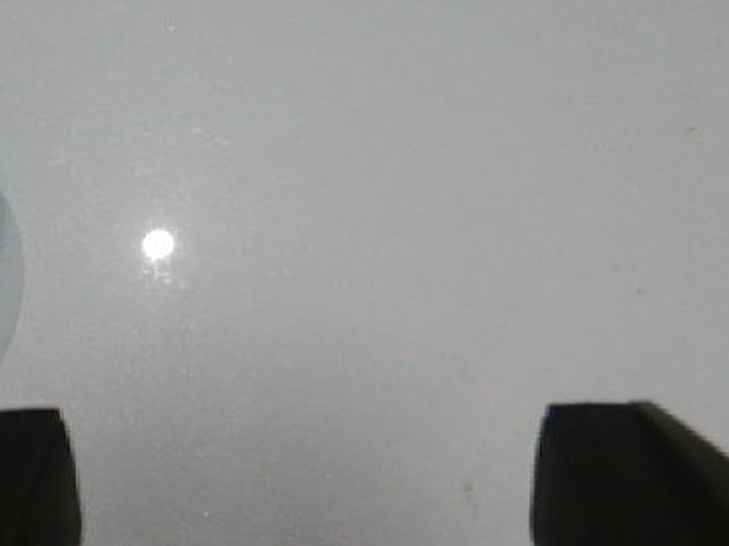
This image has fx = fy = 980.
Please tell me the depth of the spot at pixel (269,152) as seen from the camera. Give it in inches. That's 16.8 in.
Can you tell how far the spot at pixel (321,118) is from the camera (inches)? About 17.1 in.
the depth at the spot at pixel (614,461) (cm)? The spot at pixel (614,461) sits about 10.3 cm away.
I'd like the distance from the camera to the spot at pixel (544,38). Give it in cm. Its depth is about 45.6 cm.
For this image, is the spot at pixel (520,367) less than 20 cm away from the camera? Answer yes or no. no
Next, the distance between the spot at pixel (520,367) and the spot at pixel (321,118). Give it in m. Close to 0.141 m.
